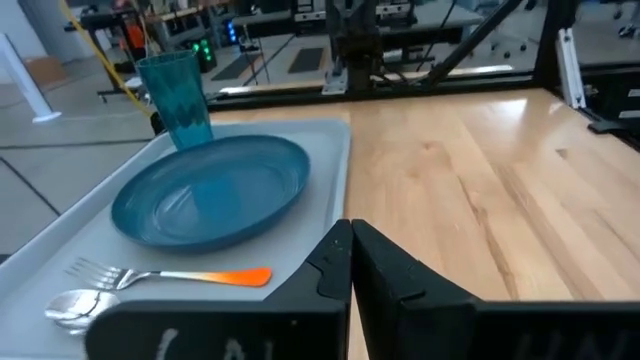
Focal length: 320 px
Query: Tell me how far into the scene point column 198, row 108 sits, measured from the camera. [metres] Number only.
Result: 0.52
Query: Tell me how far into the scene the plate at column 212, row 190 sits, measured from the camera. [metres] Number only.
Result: 0.45
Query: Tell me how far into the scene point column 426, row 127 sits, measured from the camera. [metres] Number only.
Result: 0.55
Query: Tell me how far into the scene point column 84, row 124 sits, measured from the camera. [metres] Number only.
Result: 3.49
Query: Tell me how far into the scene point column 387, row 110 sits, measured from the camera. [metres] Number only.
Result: 0.63
